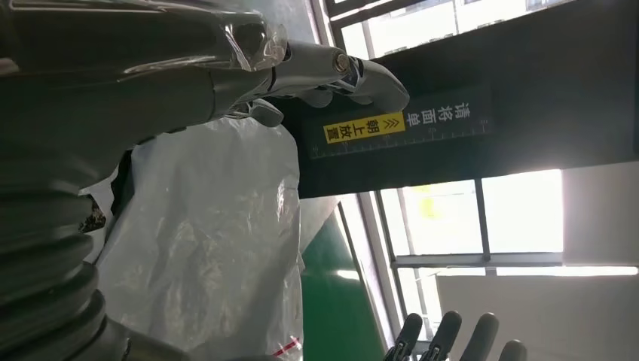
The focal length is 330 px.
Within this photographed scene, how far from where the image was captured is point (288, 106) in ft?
1.13

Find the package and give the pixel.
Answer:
(218, 226)

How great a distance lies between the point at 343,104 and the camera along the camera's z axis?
1.045ft
